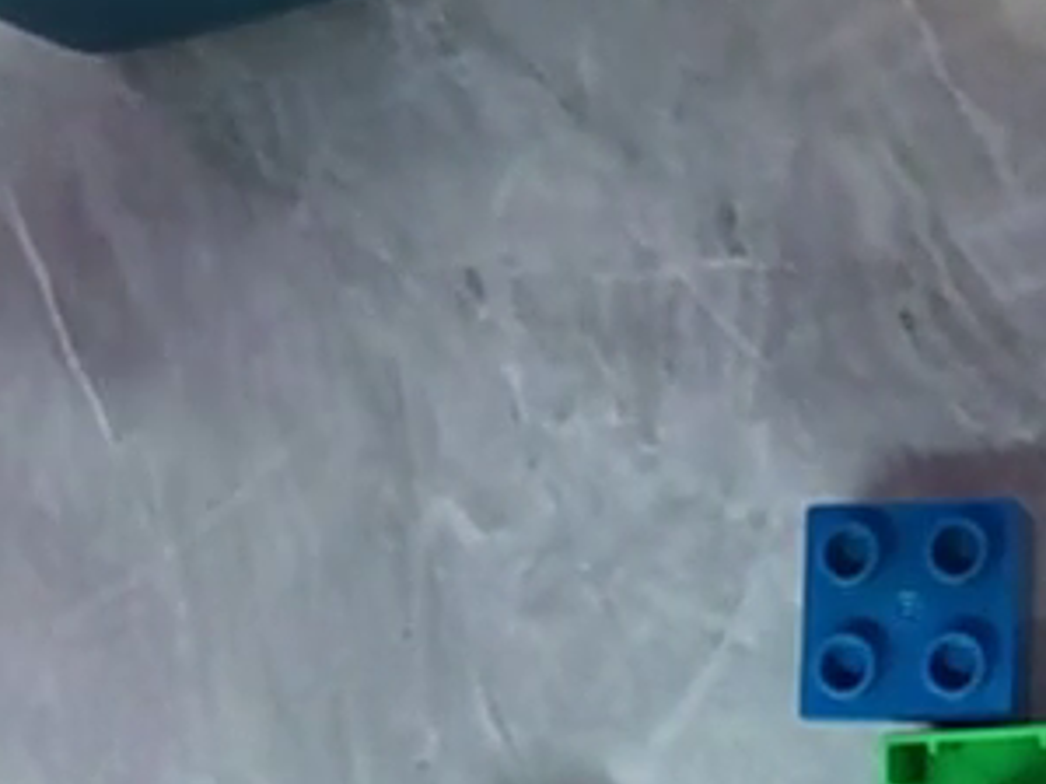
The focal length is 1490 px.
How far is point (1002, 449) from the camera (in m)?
0.219
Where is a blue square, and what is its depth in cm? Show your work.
Location: (911, 607)
Edge pixels: (914, 502), (914, 722)
Size in the image = 722 - 502 = 220 px
True size ~ 3.1 cm
Distance = focal length * true size / size in the image = 1490 * 3.1 / 220 = 21.0 cm
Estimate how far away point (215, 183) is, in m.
0.313
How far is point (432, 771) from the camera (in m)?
0.255
